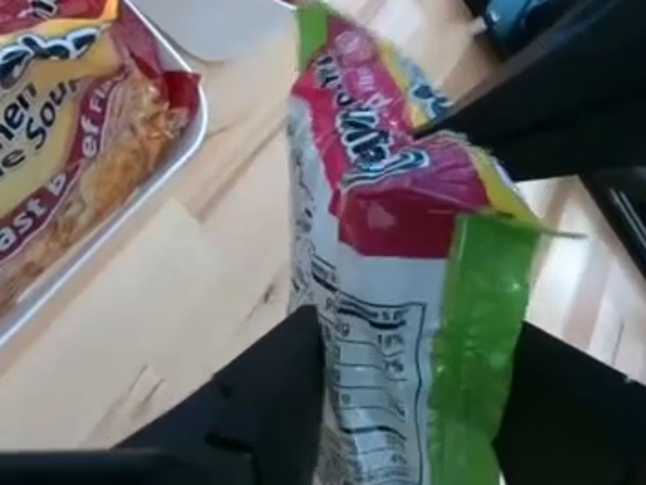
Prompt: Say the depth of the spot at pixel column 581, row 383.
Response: 73 millimetres

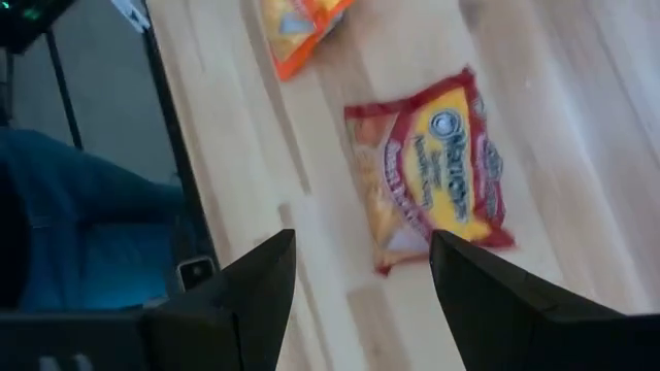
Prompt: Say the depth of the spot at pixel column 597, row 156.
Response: 236 millimetres

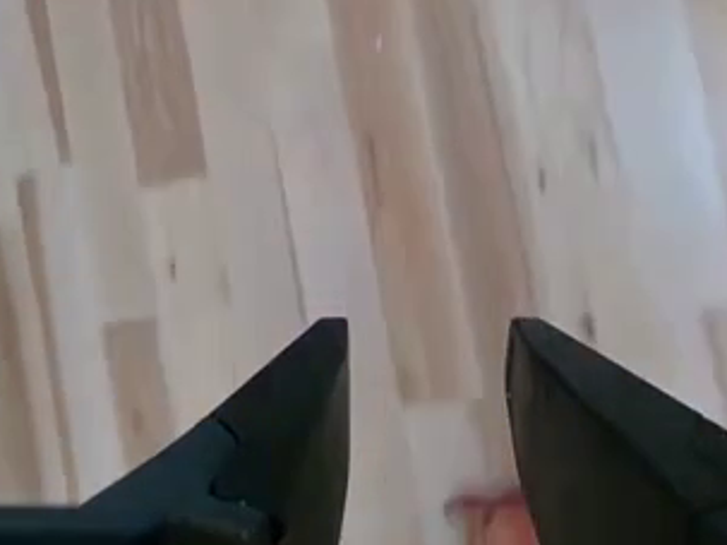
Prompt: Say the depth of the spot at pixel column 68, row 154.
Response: 472 millimetres

